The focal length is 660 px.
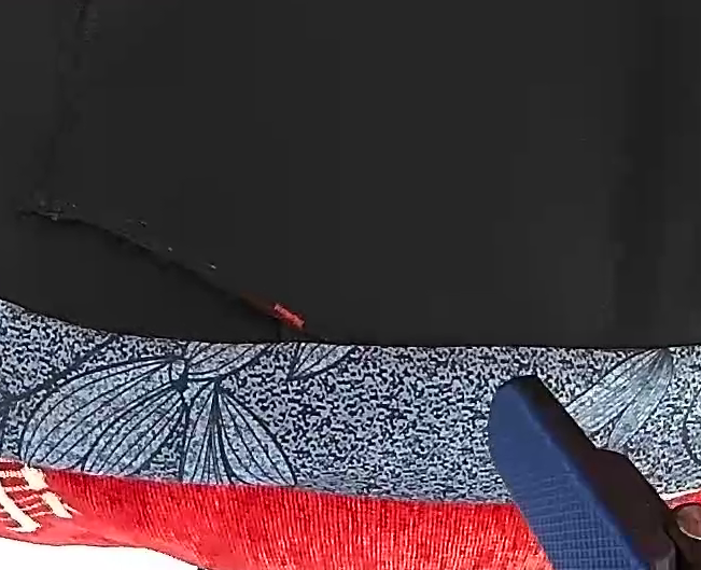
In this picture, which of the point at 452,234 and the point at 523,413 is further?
the point at 452,234

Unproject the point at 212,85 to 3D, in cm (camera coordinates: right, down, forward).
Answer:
(-3.8, -5.6, 18.0)

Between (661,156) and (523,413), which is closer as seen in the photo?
(523,413)

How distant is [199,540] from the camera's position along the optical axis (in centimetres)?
23.4

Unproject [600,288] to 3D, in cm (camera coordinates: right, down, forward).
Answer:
(7.4, 0.3, 18.7)

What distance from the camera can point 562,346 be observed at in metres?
0.187

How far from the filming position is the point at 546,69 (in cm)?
18.4

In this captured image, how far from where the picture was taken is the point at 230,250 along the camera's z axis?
0.180m

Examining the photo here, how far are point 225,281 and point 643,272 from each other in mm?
123

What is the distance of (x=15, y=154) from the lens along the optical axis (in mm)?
177

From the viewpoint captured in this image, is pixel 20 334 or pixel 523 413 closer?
pixel 523 413

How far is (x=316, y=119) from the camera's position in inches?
7.14

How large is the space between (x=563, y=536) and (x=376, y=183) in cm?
11.2

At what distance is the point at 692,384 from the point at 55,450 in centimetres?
19.7

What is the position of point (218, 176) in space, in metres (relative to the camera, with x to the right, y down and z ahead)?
(-0.036, -0.030, 0.180)

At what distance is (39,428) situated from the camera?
0.574ft

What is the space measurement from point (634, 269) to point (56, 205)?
0.560ft

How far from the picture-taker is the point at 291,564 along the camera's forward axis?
23.9cm

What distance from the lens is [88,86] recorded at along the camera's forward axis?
0.585ft

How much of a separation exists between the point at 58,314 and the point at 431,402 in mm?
108

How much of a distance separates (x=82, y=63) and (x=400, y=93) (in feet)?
0.310
